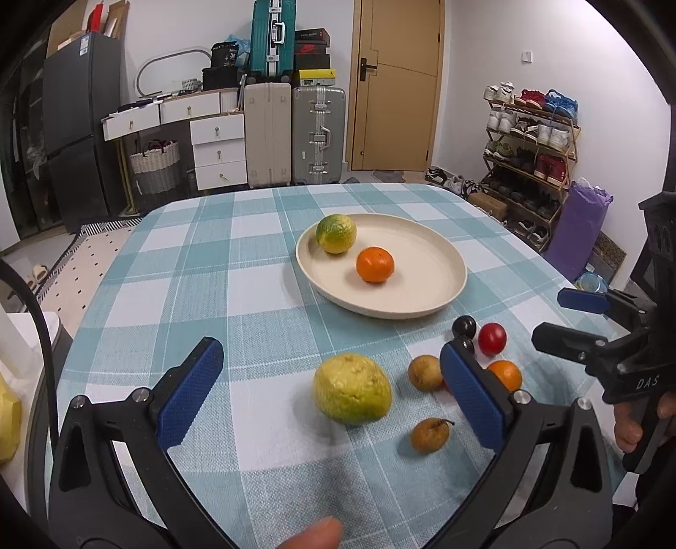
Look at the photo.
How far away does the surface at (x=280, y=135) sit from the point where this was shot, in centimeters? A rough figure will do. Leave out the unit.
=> 180
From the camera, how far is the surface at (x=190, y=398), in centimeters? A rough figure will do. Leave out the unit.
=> 7
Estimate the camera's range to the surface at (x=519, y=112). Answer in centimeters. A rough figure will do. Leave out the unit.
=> 139
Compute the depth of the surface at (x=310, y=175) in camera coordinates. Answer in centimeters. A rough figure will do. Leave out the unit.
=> 201
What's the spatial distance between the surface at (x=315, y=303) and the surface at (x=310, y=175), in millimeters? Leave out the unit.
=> 1860
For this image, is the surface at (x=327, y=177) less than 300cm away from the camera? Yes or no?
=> Yes
